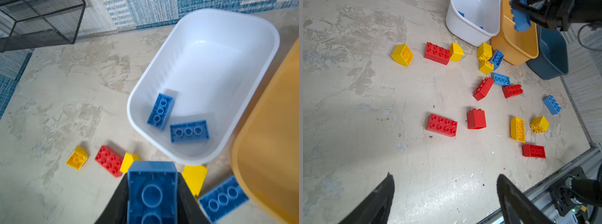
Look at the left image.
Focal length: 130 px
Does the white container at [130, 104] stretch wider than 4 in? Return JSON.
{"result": true}
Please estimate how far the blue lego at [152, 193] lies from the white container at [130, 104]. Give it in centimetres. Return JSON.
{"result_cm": 16.1}
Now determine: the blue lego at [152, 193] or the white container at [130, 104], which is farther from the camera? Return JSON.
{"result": "white container"}
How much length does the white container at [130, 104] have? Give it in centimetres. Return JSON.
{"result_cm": 24.6}
